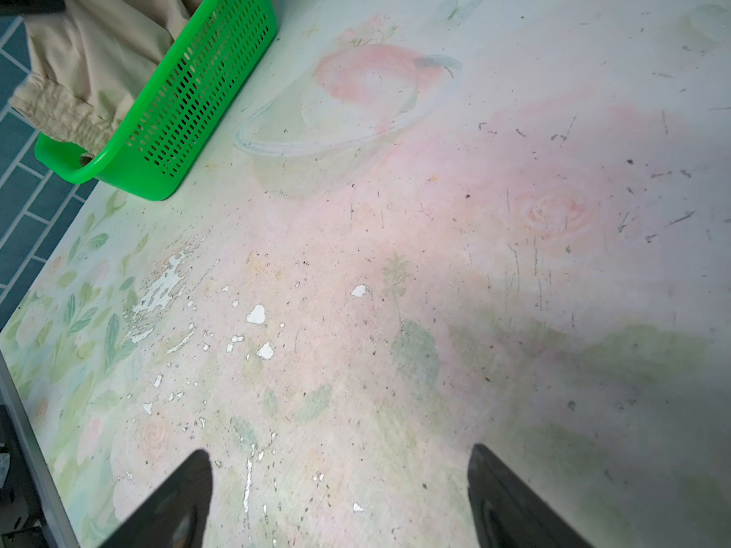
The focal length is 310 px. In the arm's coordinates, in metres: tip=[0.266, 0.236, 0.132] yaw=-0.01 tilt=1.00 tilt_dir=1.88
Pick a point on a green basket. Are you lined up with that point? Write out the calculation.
Green basket: pixel (145, 160)
Spot straight below the gripper: (414, 451)
Offset right in the image ≈ -0.272 m
Offset up in the image ≈ 0.294 m
Image right, in the arm's axes = (cos(yaw), sin(yaw)) = (cos(-0.01), sin(-0.01)) = (1.000, -0.010)
Image up, in the arm's axes = (-sin(yaw), cos(yaw)) = (0.010, 1.000)
Move = offset right · image right + offset up · image up = -0.272 · (1.000, -0.010) + 0.294 · (0.010, 1.000) = (-0.269, 0.297) m
New position = tip + move = (0.266, 0.236) + (-0.269, 0.297) = (-0.003, 0.533) m
Length of the move = √((-0.269)² + 0.297²) = 0.401 m
Lined up (within 0.02 m)? 0.401 ≥ 0.02, so no
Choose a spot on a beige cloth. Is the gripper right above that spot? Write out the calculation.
Beige cloth: pixel (99, 46)
Spot straight below the gripper: (414, 451)
Offset right in the image ≈ -0.258 m
Offset up in the image ≈ 0.366 m
Image right, in the arm's axes = (cos(yaw), sin(yaw)) = (cos(-0.01), sin(-0.01)) = (1.000, -0.010)
Image up, in the arm's axes = (-sin(yaw), cos(yaw)) = (0.010, 1.000)
Move = offset right · image right + offset up · image up = -0.258 · (1.000, -0.010) + 0.366 · (0.010, 1.000) = (-0.254, 0.369) m
New position = tip + move = (0.266, 0.236) + (-0.254, 0.369) = (0.012, 0.605) m
Length of the move = √((-0.254)² + 0.369²) = 0.448 m
Lined up (within 0.02 m)? 0.448 ≥ 0.02, so no
